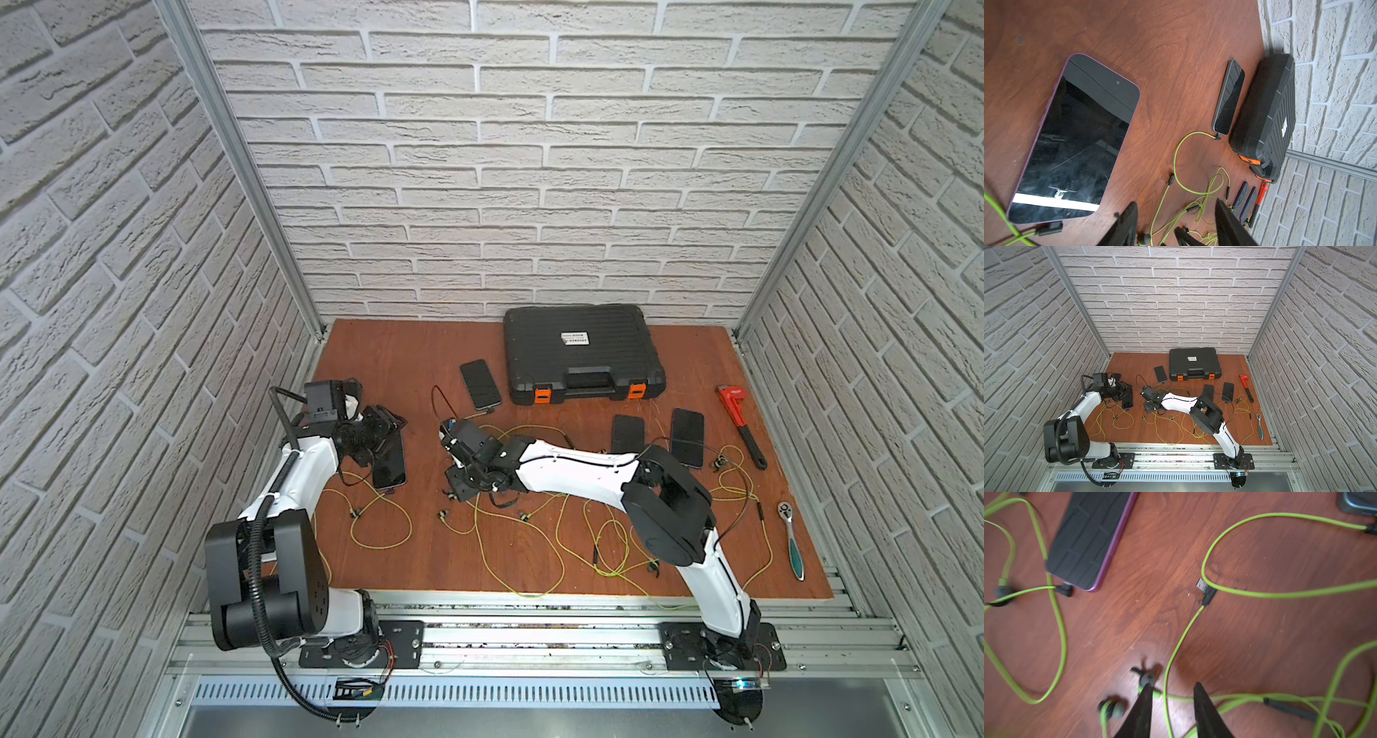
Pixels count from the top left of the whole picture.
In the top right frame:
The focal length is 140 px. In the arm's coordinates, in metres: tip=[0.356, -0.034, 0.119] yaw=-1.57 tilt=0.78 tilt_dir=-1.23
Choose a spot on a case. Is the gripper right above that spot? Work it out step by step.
Case: pixel (1264, 110)
Spot straight below the gripper: (1119, 155)
Offset right in the picture ≈ 0.321 m
Offset up in the picture ≈ 0.029 m
Picture right, in the arm's axes = (cos(yaw), sin(yaw)) = (cos(-1.57), sin(-1.57)) = (0.001, -1.000)
Picture up, in the arm's axes = (-sin(yaw), cos(yaw)) = (1.000, 0.001)
Move = offset right × picture right + offset up × picture up = 0.321 × (0.001, -1.000) + 0.029 × (1.000, 0.001) = (0.029, -0.321) m
Target = tip + move = (0.356, -0.034) + (0.029, -0.321) = (0.385, -0.355) m
Length of the move = √(0.029² + (-0.321)²) = 0.322 m
Lined up (within 0.02 m)? 0.322 ≥ 0.02, so no
